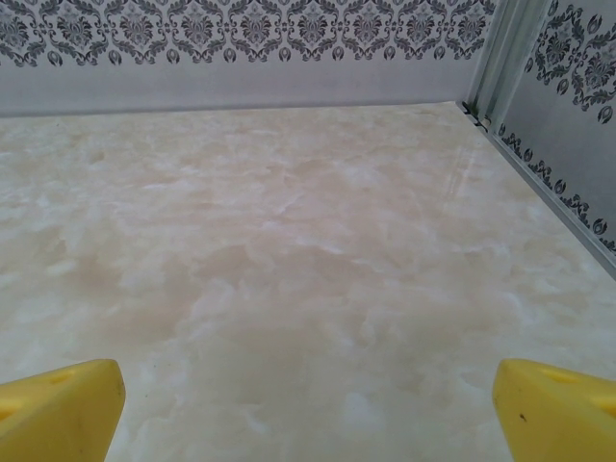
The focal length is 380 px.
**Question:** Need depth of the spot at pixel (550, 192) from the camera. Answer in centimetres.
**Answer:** Roughly 40.9 centimetres

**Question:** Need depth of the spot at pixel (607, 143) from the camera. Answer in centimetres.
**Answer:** Roughly 33.7 centimetres

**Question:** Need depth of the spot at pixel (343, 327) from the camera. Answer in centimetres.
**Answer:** Roughly 21.5 centimetres

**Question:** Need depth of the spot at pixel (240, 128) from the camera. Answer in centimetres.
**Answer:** Roughly 37.1 centimetres

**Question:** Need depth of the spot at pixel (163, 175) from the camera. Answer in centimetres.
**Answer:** Roughly 30.8 centimetres

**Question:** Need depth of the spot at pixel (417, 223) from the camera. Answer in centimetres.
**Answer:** Roughly 28.3 centimetres

